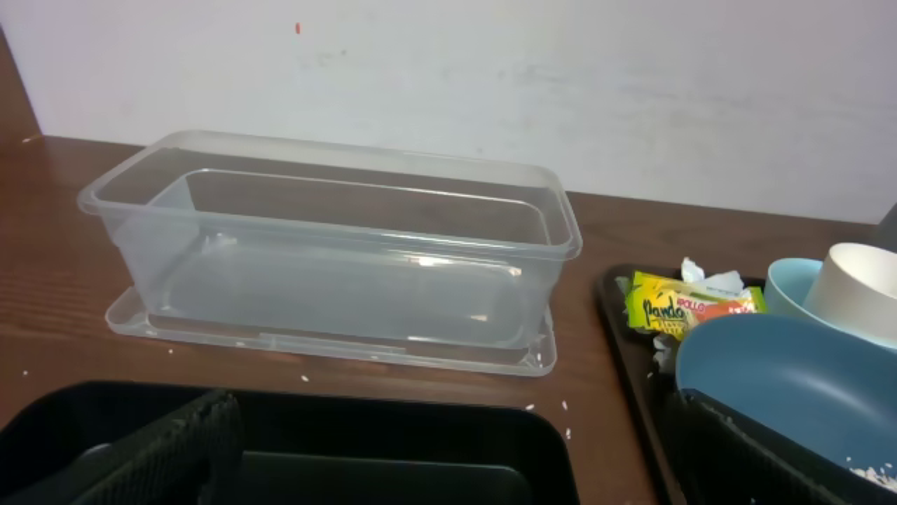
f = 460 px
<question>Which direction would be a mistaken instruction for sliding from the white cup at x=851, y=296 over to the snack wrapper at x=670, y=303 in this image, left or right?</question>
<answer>Right</answer>
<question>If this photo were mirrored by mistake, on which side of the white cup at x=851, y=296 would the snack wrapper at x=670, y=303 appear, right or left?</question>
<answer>Right</answer>
